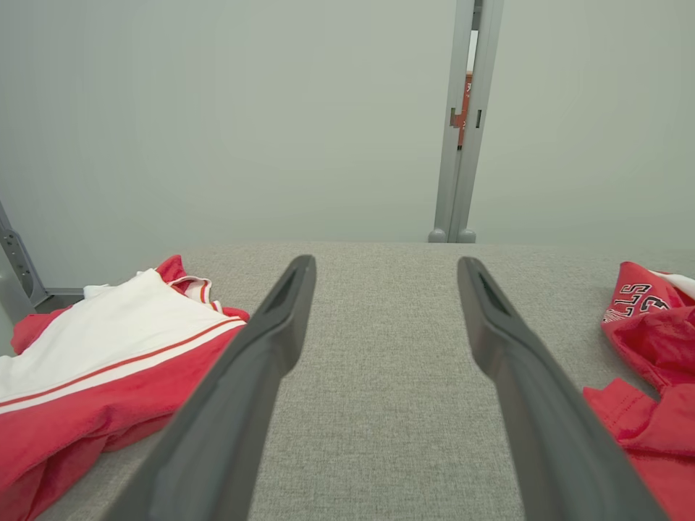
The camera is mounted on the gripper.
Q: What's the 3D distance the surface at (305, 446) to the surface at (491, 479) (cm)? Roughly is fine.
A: Approximately 11 cm.
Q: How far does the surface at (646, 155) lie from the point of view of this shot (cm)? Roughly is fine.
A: Approximately 68 cm.
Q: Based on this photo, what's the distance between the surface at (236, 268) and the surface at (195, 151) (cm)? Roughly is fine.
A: Approximately 43 cm.
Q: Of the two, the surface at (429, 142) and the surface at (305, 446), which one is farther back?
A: The surface at (429, 142).
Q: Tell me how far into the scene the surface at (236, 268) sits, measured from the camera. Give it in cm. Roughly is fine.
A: Approximately 41 cm.
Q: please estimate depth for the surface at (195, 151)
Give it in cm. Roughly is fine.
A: Approximately 73 cm.
